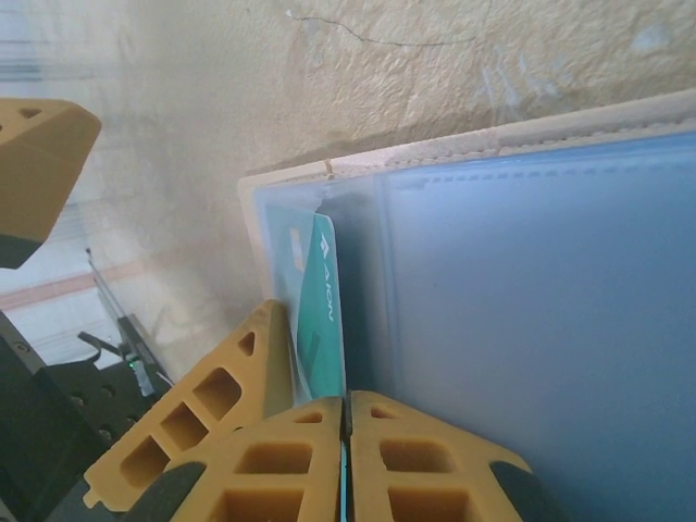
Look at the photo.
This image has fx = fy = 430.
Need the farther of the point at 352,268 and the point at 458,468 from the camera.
the point at 352,268

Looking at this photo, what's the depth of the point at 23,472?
around 12.8 centimeters

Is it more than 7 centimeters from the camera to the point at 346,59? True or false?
true

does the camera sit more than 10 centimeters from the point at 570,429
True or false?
false

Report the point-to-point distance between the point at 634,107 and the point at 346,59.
around 5.8 centimeters

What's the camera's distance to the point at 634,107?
around 5.3 centimeters

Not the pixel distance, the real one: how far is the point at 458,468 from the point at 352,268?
around 5.1 centimeters

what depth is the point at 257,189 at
around 13.9 centimeters

